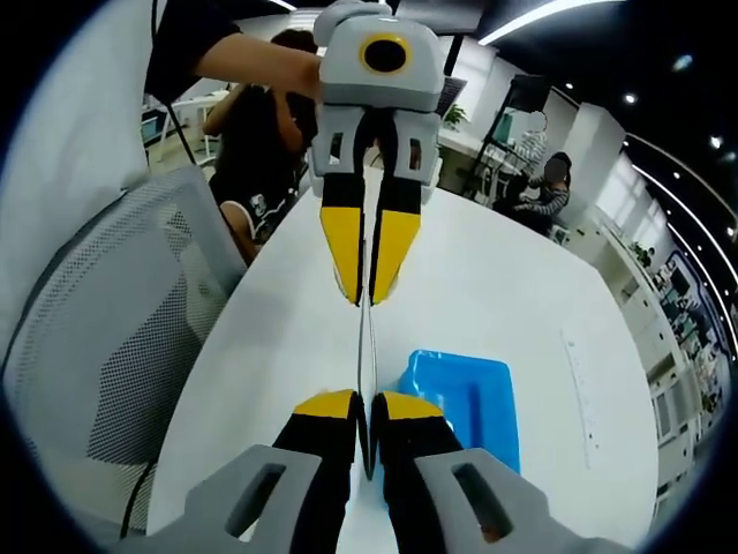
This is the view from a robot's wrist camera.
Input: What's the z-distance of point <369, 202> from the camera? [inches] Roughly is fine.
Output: About 19 in.
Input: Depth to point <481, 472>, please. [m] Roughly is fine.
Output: About 0.04 m.
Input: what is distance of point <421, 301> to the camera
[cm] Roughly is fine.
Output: About 34 cm.
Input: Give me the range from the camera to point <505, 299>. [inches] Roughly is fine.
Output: About 16 in.
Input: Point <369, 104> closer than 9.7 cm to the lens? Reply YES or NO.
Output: NO.
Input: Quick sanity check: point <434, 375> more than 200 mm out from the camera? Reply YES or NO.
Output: YES.
